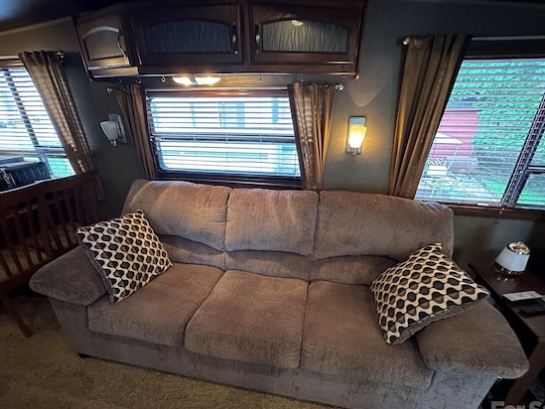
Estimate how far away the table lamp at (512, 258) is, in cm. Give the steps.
Endpoints: (495, 258), (529, 258)
Real size ≈ 22.0 cm
Apparent size = 529 - 495 = 34 px
Focal length ≈ 250 px
Depth = focal length · real size / apparent size = 250 · 22.0 / 34 = 161.8 cm
